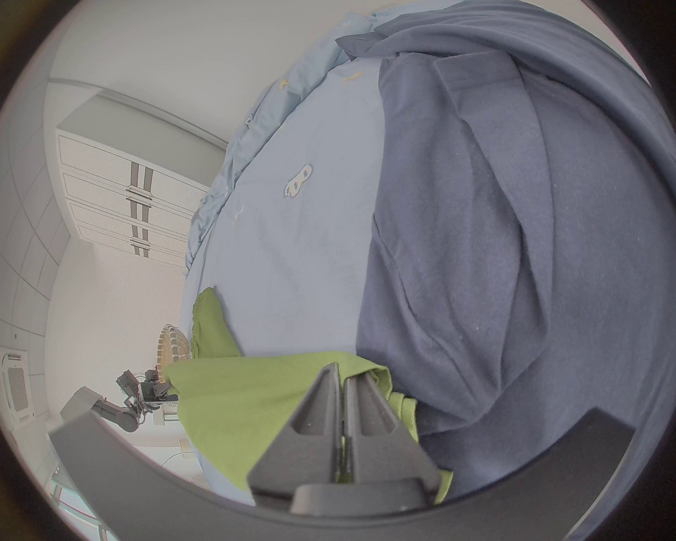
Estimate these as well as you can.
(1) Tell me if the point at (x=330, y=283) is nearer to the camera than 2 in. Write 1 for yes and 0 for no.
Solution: 0
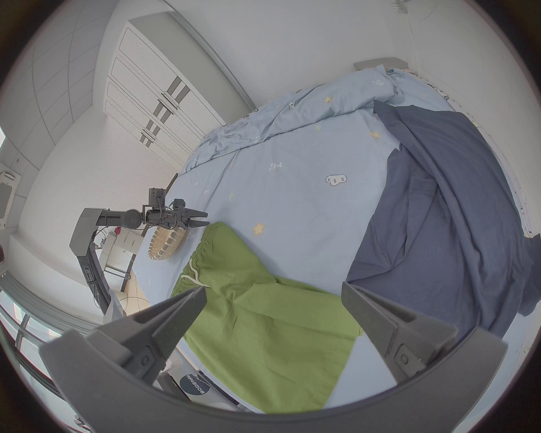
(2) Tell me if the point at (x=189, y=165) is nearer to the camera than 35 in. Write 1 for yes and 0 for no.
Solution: 0
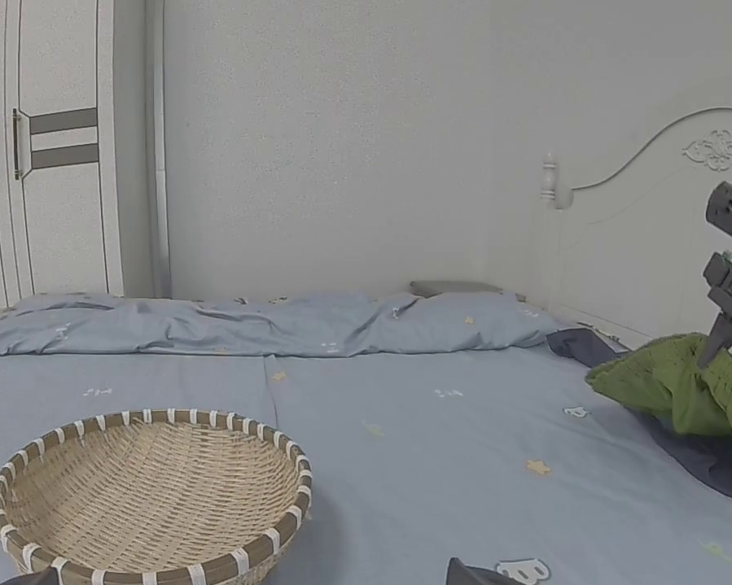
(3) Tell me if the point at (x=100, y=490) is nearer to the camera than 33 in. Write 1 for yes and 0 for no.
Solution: 1
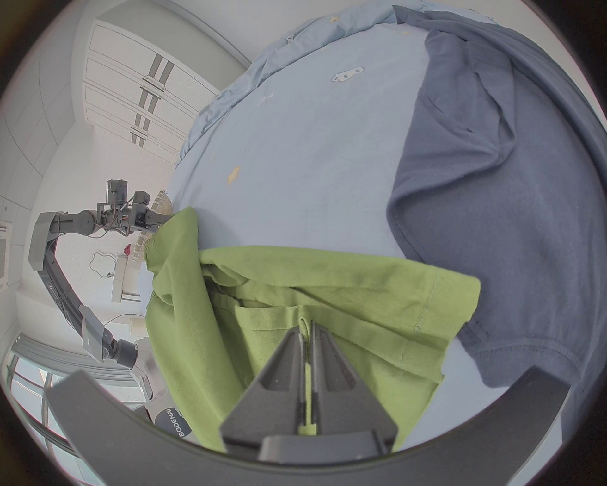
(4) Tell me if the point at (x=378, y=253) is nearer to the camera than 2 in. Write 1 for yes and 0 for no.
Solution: 0
